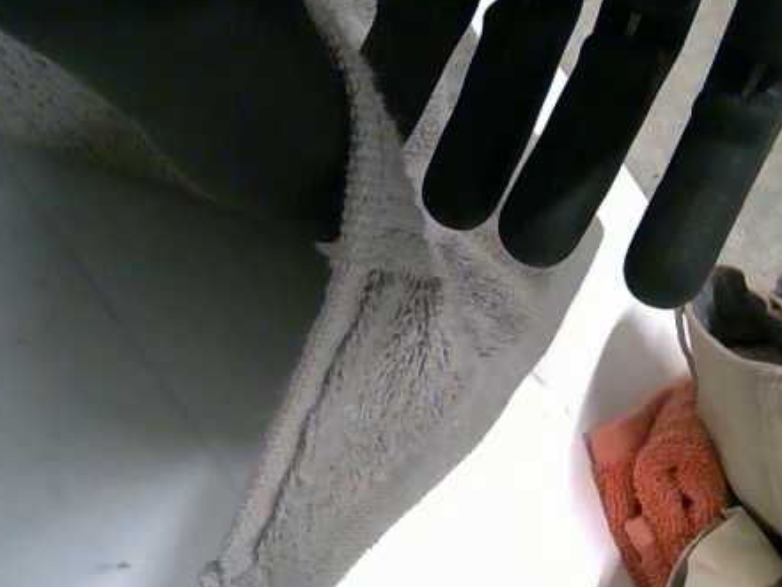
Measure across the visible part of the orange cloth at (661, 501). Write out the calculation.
Physical size ≈ 5.2 cm
Edge pixels: (607, 520), (726, 479)
Apparent size = √((726 − 607)² + (520 − 479)²) = 126 px
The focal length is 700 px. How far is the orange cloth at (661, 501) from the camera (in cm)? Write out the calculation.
Distance from the camera = focal length × physical size / apparent size = 700 × 5.2 / 126 = 28.9 cm
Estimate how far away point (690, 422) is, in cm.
29.3
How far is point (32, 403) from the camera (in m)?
0.140
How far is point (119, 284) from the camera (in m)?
0.168
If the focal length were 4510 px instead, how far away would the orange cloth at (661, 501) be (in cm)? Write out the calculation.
Distance from the camera = focal length × physical size / apparent size = 4510 × 5.2 / 126 = 186.1 cm
